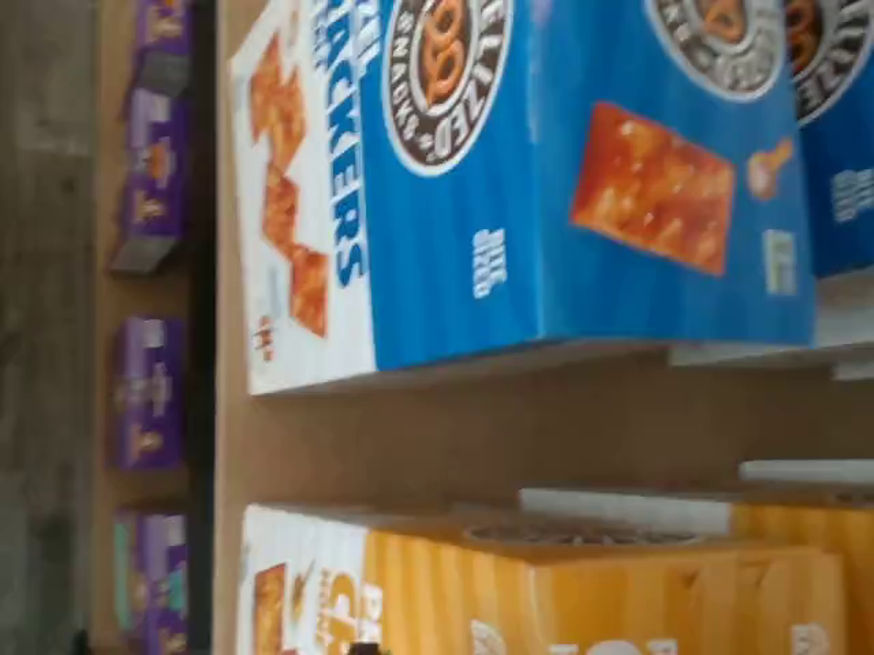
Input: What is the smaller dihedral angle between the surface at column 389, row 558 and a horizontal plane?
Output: ~90°
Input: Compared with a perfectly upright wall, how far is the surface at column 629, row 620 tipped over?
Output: ~84°
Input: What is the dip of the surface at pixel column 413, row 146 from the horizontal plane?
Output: ~86°
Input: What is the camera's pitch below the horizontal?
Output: ~62°
